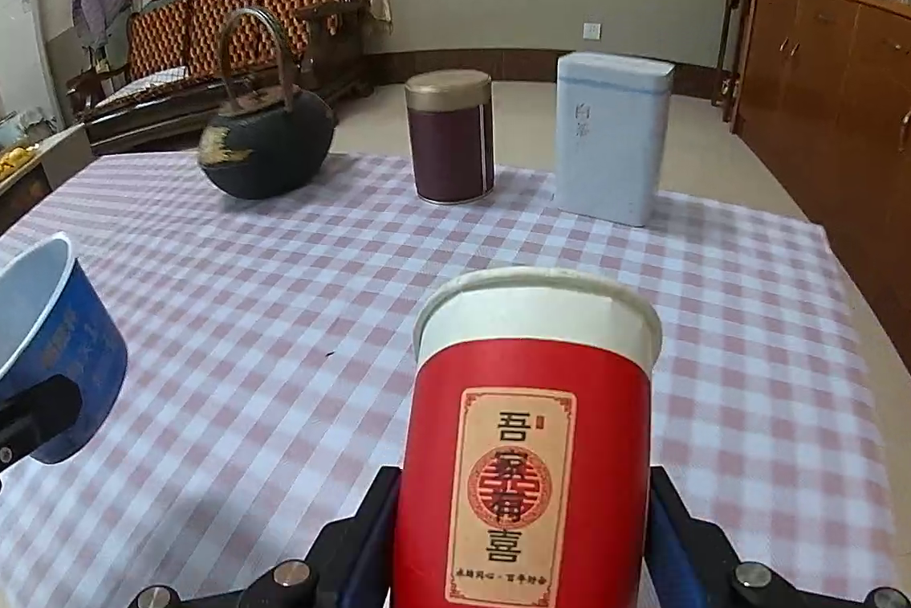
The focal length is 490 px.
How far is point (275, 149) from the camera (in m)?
0.386
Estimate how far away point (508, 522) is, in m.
0.083
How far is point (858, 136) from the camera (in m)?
1.013
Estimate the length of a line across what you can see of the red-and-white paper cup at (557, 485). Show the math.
Actual size ≈ 5.0 cm
Opposite edges: (403, 470), (647, 494)
Apparent size = √((647 - 403)² + (494 - 470)²) = 245 px
